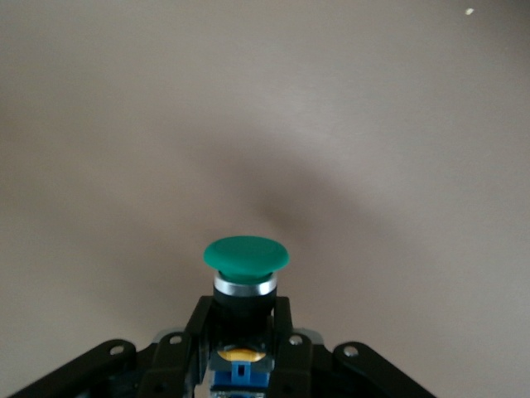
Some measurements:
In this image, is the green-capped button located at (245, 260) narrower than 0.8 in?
no
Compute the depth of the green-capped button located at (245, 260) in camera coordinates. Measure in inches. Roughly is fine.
6 in
